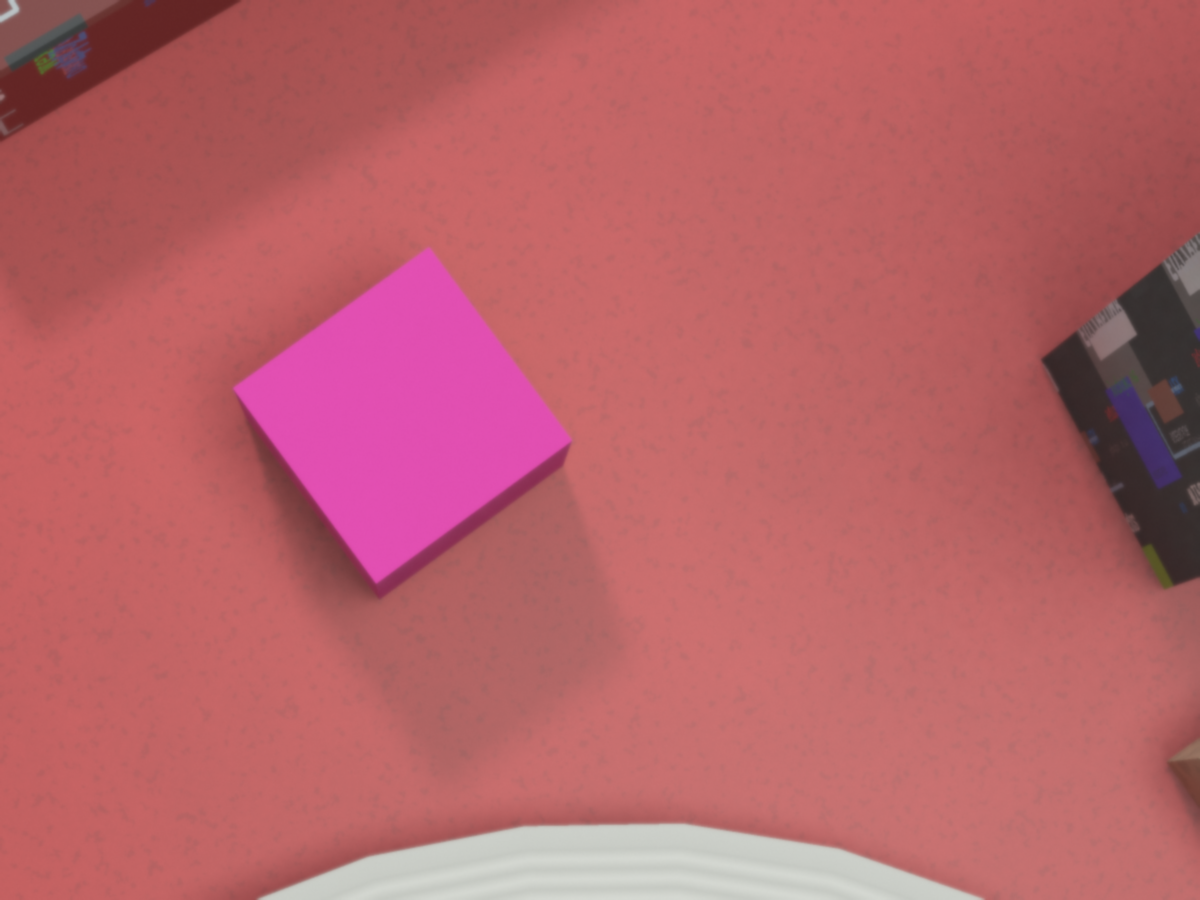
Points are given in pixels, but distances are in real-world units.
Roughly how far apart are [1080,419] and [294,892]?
13.3 cm

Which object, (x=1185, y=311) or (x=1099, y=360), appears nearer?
(x=1185, y=311)

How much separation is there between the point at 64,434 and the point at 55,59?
0.057m

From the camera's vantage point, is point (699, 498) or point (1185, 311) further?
point (699, 498)

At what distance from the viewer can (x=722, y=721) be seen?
20.91 inches

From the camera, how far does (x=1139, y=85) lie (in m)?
0.544

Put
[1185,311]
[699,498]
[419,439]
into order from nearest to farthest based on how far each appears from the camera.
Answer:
1. [1185,311]
2. [419,439]
3. [699,498]

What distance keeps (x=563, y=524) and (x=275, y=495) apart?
0.139 feet

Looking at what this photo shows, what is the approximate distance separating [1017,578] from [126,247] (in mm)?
140

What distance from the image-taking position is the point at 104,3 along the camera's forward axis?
503 mm

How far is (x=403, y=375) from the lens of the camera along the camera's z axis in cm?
50.1

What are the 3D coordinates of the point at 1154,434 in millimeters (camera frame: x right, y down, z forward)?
(75, -2, 495)

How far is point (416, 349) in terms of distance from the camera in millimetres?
501

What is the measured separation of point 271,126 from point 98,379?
0.149 ft

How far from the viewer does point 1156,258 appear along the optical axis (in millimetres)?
542

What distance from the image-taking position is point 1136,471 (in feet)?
1.691

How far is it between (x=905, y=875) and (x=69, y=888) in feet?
0.394

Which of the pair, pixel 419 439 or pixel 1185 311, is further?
pixel 419 439

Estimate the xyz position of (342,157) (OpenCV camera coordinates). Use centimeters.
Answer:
(-3.8, -4.3, 53.8)

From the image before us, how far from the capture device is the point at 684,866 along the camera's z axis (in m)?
0.511

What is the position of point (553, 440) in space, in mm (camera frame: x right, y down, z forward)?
(-6, -1, 501)

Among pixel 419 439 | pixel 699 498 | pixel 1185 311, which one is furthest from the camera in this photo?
pixel 699 498

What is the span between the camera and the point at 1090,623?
535 mm
